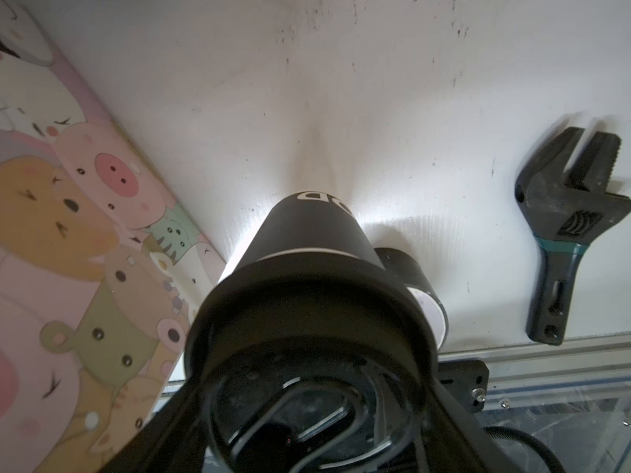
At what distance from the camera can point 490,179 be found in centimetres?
20.7

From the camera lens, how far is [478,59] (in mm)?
173

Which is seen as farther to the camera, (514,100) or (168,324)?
(514,100)

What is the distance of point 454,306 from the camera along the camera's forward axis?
0.258 metres

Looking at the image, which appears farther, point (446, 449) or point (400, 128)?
point (400, 128)

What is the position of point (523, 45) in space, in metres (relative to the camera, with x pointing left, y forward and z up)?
(-0.134, 0.170, 0.116)

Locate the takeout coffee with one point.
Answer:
[313, 229]

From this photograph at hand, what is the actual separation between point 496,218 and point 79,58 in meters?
0.325

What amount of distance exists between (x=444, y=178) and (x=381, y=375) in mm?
179

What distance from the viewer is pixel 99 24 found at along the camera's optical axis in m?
0.165

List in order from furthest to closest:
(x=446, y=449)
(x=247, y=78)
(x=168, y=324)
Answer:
(x=247, y=78) → (x=168, y=324) → (x=446, y=449)

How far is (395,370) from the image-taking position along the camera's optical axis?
0.065 m

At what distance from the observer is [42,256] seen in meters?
0.108

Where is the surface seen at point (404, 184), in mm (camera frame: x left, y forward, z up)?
(-70, 208, 38)

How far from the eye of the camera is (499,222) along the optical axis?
0.222m

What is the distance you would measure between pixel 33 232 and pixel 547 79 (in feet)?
0.978

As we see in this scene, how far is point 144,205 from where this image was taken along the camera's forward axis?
178 millimetres
